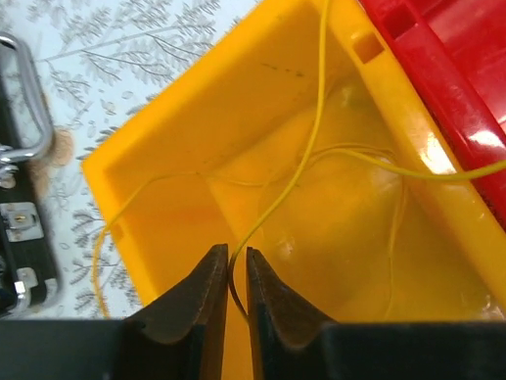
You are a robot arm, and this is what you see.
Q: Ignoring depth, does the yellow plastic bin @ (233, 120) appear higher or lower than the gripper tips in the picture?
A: The yellow plastic bin @ (233, 120) is higher in the picture.
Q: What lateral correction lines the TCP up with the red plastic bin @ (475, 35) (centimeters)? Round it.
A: Estimate: 10 centimeters to the right.
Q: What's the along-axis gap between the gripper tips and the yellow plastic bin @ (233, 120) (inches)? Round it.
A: 2 inches more.
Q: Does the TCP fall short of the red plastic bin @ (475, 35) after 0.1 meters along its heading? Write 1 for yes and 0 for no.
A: 0
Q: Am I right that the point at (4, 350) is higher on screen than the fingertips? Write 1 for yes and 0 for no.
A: 0.
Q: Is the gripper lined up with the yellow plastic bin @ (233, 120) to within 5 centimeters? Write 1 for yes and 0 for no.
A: 1
